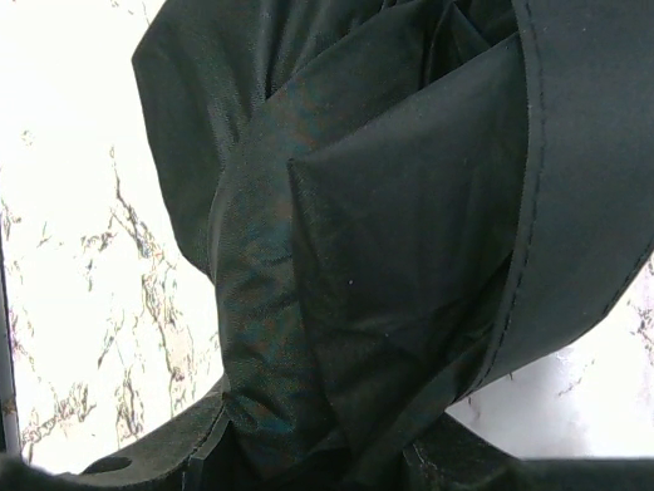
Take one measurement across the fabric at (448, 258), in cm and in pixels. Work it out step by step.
True size ≈ 9.6 cm
Edges: (188, 258), (645, 258)
Size in pixels = 645 - 188 = 457 px
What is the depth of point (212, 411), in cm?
9.9
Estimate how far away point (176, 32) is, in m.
0.093
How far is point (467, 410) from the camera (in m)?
0.145
